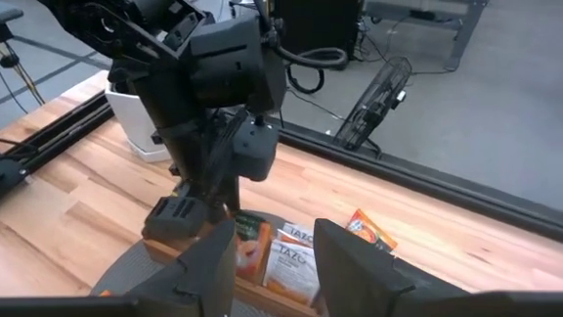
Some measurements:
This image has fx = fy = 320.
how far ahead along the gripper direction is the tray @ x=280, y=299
191 mm.
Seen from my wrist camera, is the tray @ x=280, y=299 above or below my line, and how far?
Down 199 mm.
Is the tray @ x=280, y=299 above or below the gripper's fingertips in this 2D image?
Below.
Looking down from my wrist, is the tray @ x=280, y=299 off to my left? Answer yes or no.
No.
